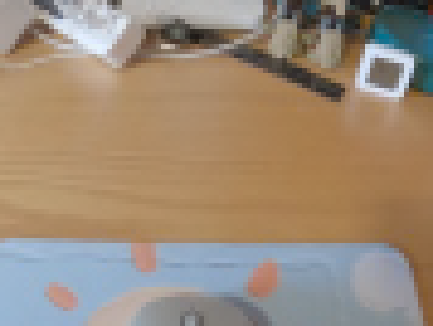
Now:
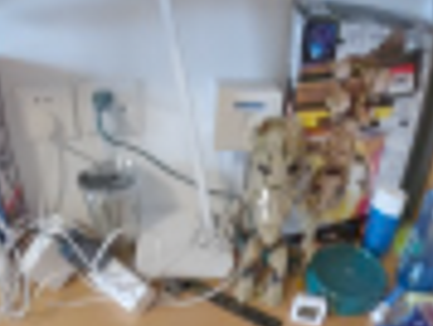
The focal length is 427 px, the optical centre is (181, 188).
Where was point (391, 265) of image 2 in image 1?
out of view
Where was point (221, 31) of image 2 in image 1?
out of view
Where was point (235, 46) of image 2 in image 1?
out of view
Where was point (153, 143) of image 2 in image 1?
out of view
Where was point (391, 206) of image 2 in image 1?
out of view
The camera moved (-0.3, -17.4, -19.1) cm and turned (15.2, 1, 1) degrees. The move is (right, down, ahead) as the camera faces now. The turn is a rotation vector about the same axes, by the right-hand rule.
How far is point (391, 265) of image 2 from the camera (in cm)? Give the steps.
Same point in image 1: out of view, so can't triangulate
Depth ≈ 60.7 cm
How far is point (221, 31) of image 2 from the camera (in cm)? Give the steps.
Same point in image 1: out of view, so can't triangulate
Depth ≈ 53.9 cm
